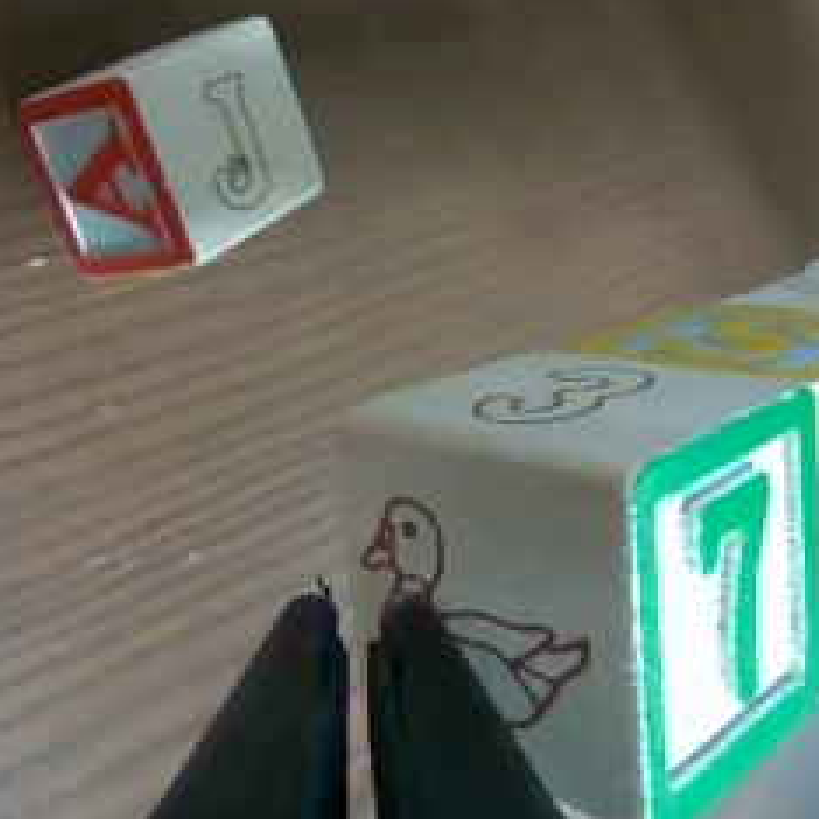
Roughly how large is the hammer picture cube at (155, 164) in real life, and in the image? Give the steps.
Physical size ≈ 4.1 cm
Edges: (54, 205), (298, 108)
Apparent size = √((298 − 54)² + (205 − 108)²) = 263 px
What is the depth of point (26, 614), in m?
0.17
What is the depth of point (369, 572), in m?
0.10
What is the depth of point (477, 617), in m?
0.09
